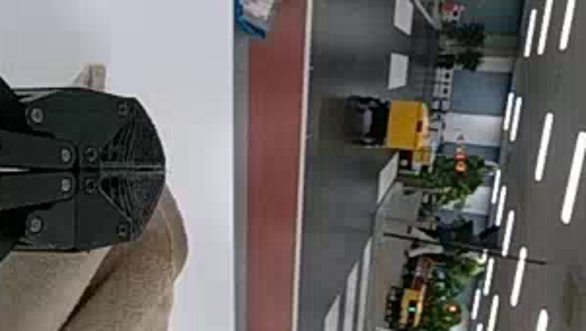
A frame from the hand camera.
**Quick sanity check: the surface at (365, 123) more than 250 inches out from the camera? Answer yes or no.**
No.

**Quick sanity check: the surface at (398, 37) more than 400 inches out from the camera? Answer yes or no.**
No.

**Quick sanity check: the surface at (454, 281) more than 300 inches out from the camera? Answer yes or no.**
Yes.

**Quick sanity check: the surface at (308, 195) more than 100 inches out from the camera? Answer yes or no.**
Yes.

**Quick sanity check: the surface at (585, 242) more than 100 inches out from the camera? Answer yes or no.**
Yes.

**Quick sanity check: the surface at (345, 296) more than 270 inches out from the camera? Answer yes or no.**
No.

